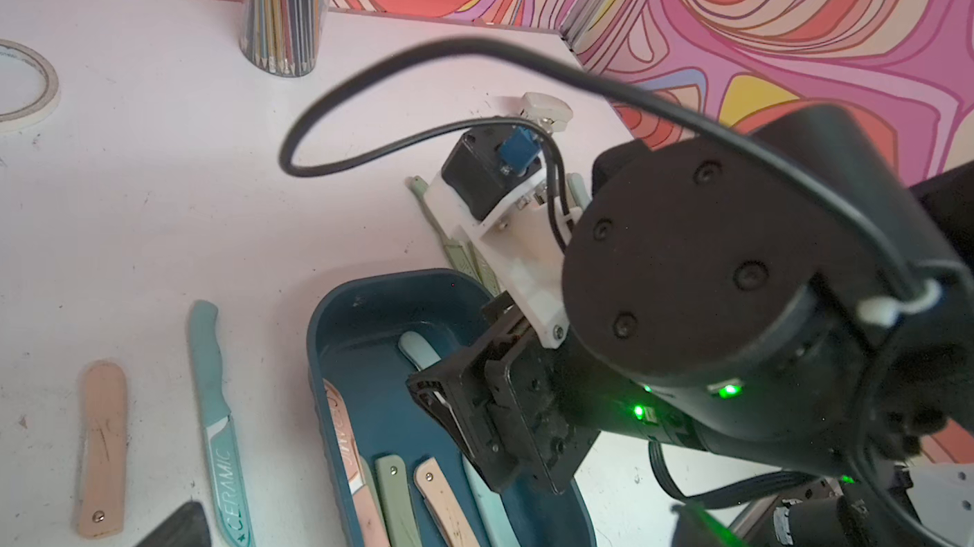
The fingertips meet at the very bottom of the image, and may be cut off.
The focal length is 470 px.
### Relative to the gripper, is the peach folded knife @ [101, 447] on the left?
Yes.

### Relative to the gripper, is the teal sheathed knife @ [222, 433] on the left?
Yes.

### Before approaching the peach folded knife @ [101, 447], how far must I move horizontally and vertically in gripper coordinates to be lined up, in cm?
20.3 to the left, 13.3 down

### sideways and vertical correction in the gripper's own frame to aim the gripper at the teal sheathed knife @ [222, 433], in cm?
14.2 to the left, 14.8 down

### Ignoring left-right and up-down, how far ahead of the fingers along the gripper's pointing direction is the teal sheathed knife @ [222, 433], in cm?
16.9

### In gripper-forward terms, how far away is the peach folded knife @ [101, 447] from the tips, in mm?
143

